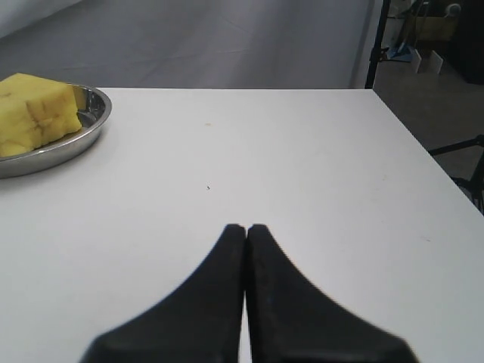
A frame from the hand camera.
- I need the approach-axis distance from the fingertips to the sponge at x=34, y=113.
- about 34.6cm
- Where's the plate at x=84, y=135 relative to the claw, left or right?
- left
- how far ahead of the gripper tips is the plate at x=84, y=135 along its axis
- about 33.5cm
- Which direction and how far sideways to align the fingertips with the sponge at x=34, y=113?
- 24.5cm left
